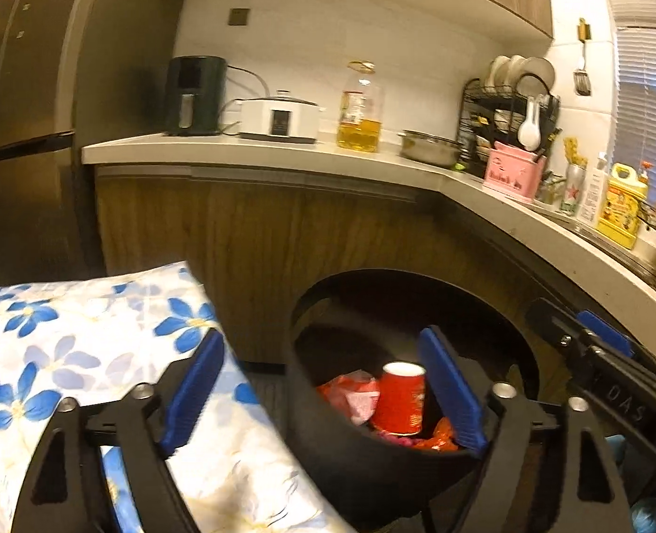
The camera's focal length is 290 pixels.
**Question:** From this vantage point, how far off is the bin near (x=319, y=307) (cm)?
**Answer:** Roughly 29.5 centimeters from the viewpoint.

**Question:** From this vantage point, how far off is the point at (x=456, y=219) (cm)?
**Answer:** Roughly 65.5 centimeters.

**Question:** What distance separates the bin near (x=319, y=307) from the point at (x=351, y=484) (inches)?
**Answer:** They're about 6.9 inches apart.

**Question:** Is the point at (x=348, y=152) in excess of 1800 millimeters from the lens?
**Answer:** nope

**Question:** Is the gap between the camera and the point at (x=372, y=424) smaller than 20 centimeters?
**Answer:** nope

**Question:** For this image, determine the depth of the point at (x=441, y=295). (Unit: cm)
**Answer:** Maybe 32.0 centimeters.

